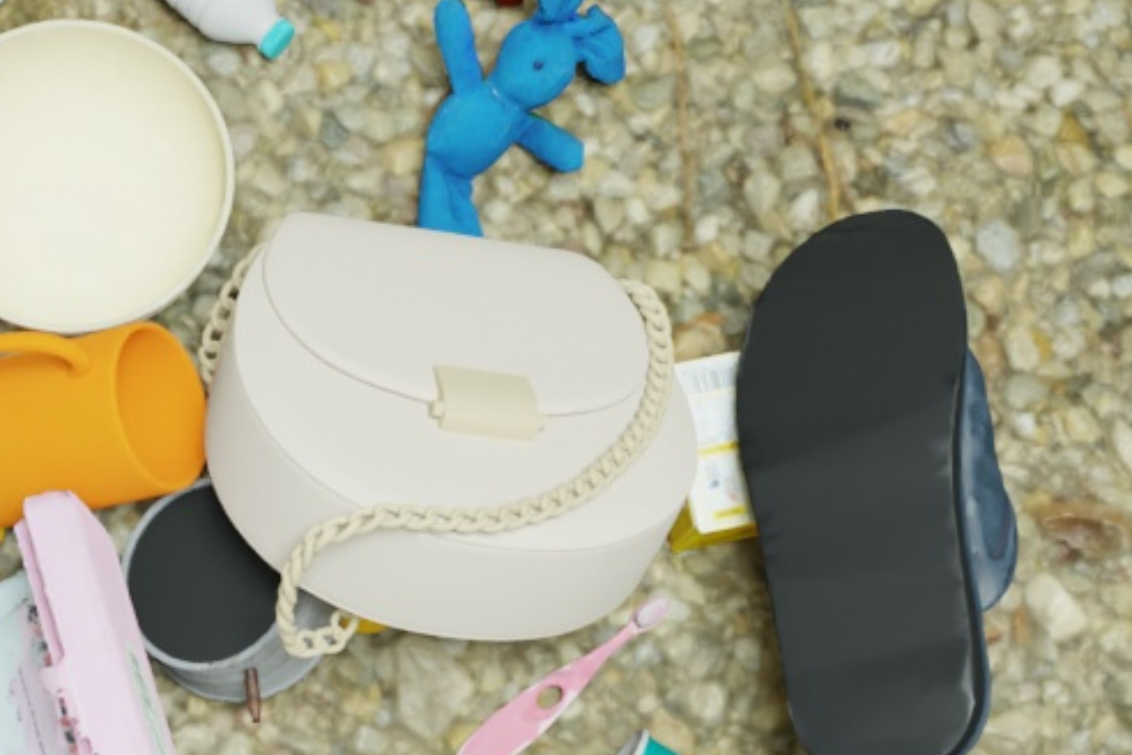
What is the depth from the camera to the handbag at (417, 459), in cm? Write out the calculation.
Opposite edges: (203, 443), (696, 443)
Real size across the view ~ 22.0 cm
Size in pixels = 696 - 203 = 493 px
Focal length ~ 2110 px
Depth = focal length * real size / size in pixels = 2110 * 22.0 / 493 = 94.2 cm
